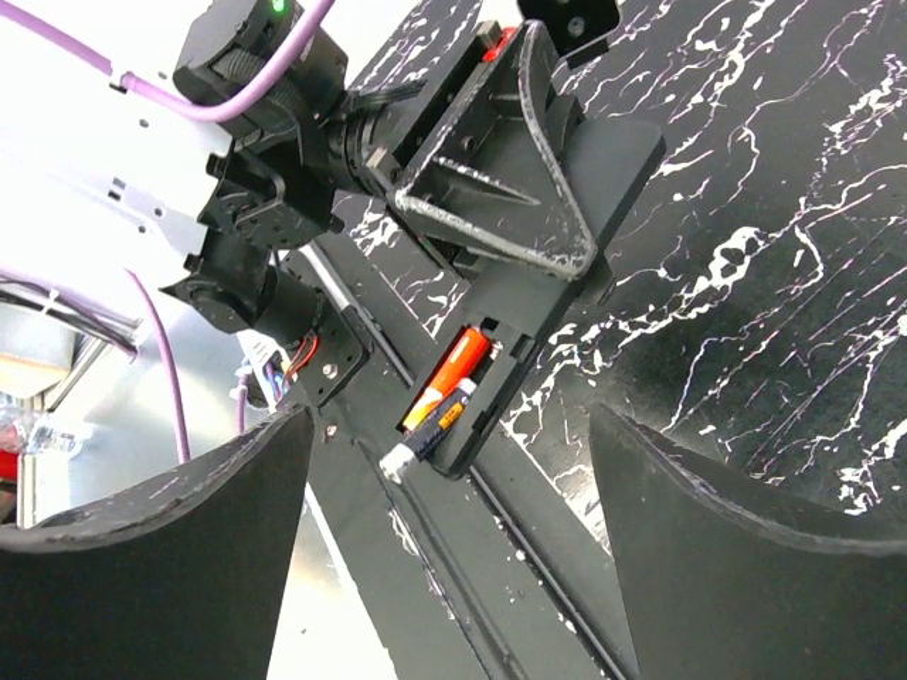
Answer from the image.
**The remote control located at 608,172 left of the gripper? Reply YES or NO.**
NO

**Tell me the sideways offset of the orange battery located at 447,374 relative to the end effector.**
left by 0.1 inches

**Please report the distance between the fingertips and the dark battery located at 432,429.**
1.6 inches

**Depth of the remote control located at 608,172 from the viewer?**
8.0 inches

